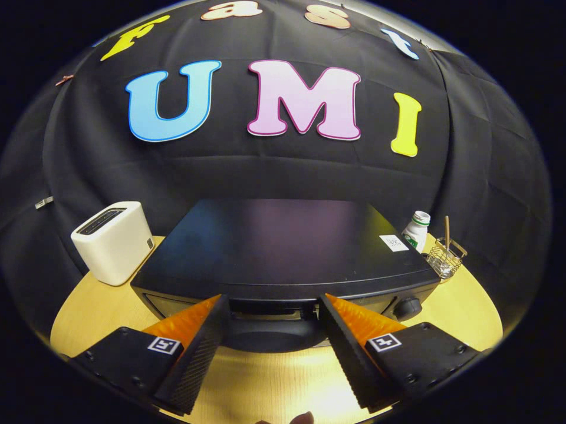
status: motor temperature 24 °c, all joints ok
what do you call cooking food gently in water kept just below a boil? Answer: simmering
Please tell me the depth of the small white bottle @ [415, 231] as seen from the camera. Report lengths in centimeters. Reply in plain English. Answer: Along the camera's viewing axis, the small white bottle @ [415, 231] is 32.0 cm out.
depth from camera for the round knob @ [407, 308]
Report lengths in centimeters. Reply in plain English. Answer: From the viewpoint of this photo, the round knob @ [407, 308] is 14.6 cm away.
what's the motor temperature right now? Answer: the motor temperature is 24 °c.
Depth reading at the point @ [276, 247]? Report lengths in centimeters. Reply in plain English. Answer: As far as I can tell, the point @ [276, 247] is 19.7 cm from the camera.
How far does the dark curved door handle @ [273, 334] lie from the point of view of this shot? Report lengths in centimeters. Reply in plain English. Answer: The distance from the camera to the dark curved door handle @ [273, 334] is 11.3 cm.
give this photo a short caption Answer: gripper facing a black appliance
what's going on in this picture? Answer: a gripper with orange and black fingers is reaching toward a black box-shaped appliance on a wooden table, with a black cloth and colorful letters behind it.
